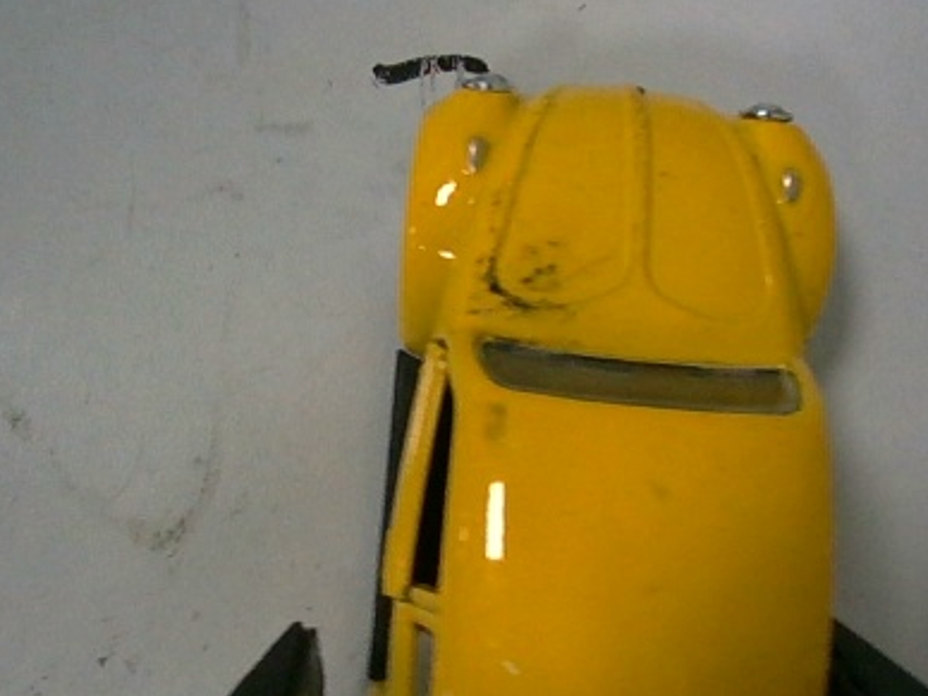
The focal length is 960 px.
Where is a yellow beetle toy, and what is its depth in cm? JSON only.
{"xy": [613, 558], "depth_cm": 7.8}
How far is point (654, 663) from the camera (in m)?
0.077
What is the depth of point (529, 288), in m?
0.092
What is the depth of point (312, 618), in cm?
11.9
